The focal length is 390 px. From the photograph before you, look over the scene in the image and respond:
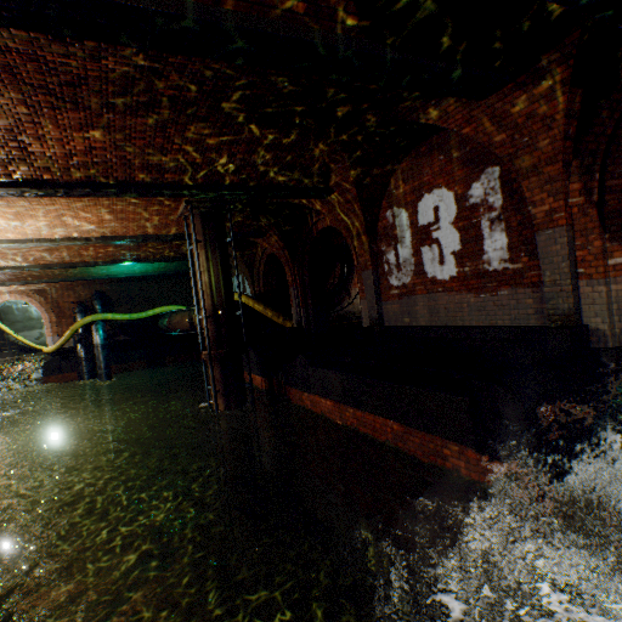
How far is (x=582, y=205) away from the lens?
585cm

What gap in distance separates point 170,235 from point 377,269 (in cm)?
705

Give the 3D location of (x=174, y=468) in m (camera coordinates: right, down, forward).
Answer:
(-6.29, 7.21, 17.68)

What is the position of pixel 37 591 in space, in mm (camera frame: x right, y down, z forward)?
(-7349, 7496, 10228)

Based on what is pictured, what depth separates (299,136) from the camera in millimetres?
7486

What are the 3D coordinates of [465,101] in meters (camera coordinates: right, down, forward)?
(2.41, -3.27, 6.12)

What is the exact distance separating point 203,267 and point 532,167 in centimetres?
822

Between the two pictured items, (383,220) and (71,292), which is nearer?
(383,220)

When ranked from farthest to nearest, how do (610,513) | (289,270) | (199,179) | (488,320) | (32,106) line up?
1. (289,270)
2. (199,179)
3. (488,320)
4. (32,106)
5. (610,513)

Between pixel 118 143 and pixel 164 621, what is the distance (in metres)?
10.3

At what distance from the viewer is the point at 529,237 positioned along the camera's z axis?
673cm

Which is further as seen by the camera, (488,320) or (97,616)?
(97,616)

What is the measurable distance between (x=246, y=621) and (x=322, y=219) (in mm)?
10951

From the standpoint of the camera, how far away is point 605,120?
5.45m

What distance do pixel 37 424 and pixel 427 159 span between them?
24.2 metres

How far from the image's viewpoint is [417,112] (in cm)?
666

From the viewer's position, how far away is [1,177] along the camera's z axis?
6.82 metres

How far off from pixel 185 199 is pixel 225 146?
357 centimetres

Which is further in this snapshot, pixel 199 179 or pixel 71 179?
pixel 199 179

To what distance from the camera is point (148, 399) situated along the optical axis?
2404 centimetres

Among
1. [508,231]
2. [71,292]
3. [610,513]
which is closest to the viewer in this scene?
[610,513]

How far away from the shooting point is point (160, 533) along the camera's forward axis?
12.3m

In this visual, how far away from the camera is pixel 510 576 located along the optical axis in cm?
515
